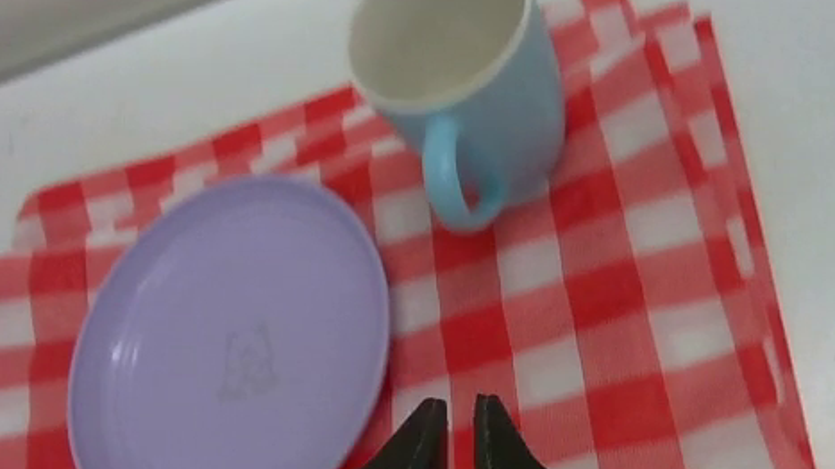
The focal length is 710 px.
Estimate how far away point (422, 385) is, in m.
0.336
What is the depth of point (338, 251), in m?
0.371
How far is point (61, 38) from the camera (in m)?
0.540
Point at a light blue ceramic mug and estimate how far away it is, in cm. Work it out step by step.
Pixel: (449, 43)
Endpoints: (392, 122), (547, 30)
Apparent span = sqrt((547 - 392)^2 + (122 - 30)^2) = 180 px
Real span: about 7.2 cm
Depth = focal length * real span / apparent span = 710 * 7.2 / 180 = 28.4 cm
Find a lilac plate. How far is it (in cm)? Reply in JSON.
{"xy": [229, 353], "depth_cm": 38.2}
